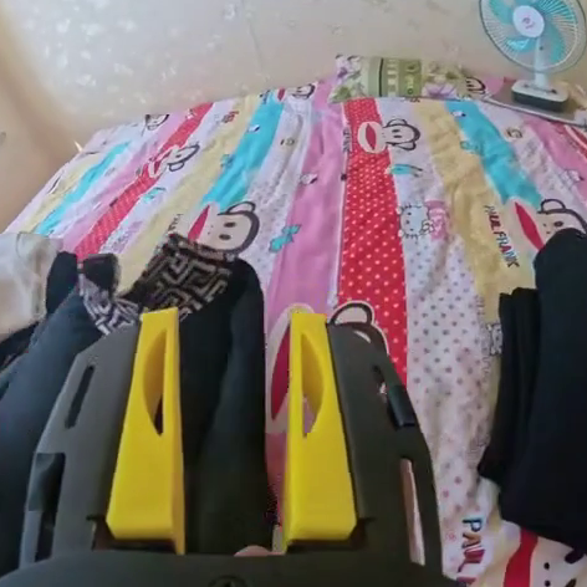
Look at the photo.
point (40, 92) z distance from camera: 167.2 cm
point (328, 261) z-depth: 73.0 cm
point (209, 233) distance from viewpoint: 85.6 cm
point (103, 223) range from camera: 104.3 cm
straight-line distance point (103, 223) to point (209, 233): 46.7 cm
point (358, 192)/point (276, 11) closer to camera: Point (358, 192)
